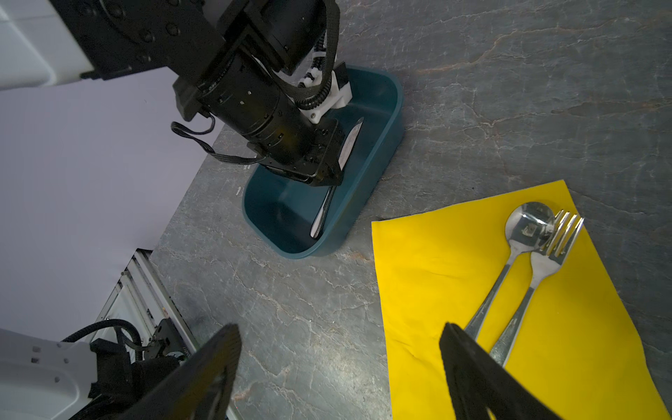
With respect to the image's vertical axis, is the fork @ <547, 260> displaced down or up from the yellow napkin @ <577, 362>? Up
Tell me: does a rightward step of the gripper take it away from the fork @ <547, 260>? No
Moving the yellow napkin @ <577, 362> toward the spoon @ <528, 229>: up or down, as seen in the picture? Up
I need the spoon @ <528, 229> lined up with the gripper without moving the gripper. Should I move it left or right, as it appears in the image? Left
